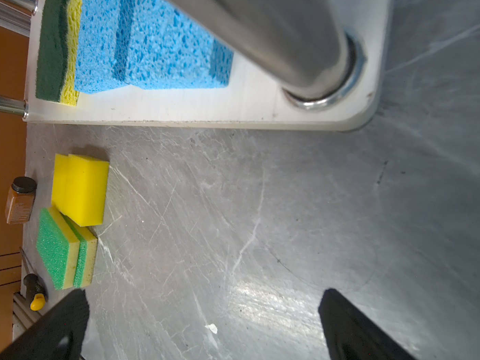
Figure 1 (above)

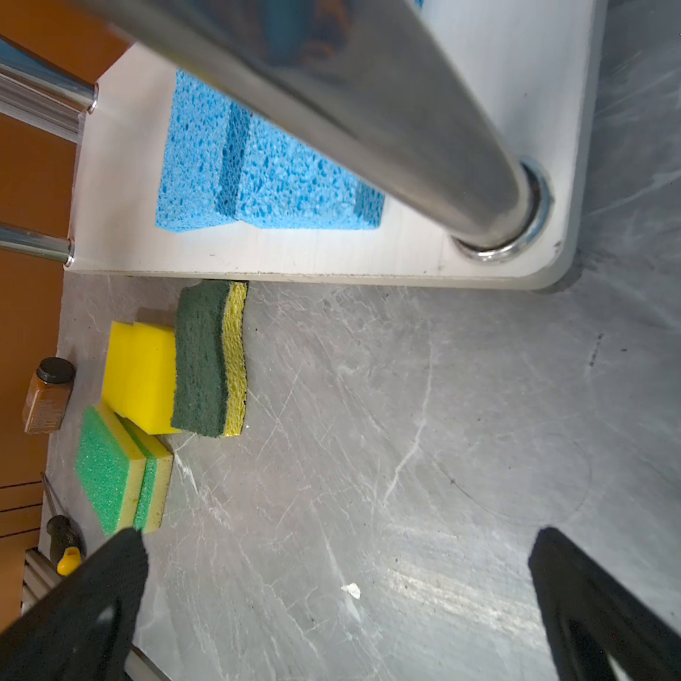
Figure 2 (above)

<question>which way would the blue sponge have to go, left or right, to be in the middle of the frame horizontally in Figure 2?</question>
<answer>right</answer>
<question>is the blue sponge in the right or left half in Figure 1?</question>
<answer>left</answer>
